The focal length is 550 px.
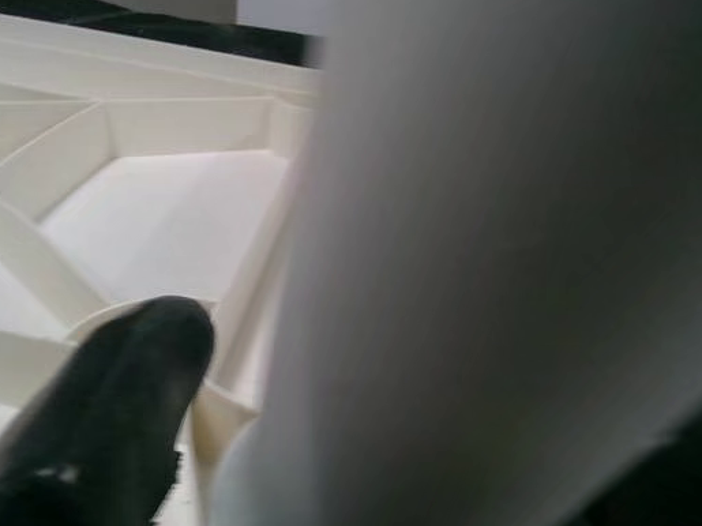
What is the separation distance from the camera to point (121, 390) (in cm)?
6.3

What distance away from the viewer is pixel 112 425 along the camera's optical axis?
0.194 feet

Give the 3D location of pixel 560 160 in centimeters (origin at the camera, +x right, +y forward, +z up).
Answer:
(1.5, 4.1, 0.7)

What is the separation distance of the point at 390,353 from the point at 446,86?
0.075ft

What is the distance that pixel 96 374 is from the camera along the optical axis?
6.2 cm

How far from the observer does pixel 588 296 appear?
0.04 metres

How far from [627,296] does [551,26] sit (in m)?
0.02

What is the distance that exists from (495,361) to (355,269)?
0.01m

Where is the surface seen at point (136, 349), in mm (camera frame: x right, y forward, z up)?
(-27, 68, -11)

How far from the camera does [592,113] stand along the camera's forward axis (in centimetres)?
3.9

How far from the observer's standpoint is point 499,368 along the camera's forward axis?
48mm

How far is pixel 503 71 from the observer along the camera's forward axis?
0.04 meters

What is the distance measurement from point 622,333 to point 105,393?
0.05 m

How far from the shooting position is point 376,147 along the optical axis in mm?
46

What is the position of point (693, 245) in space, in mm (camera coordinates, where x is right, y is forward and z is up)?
(27, 45, 1)

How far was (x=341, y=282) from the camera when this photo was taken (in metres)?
0.05

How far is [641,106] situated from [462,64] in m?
0.01
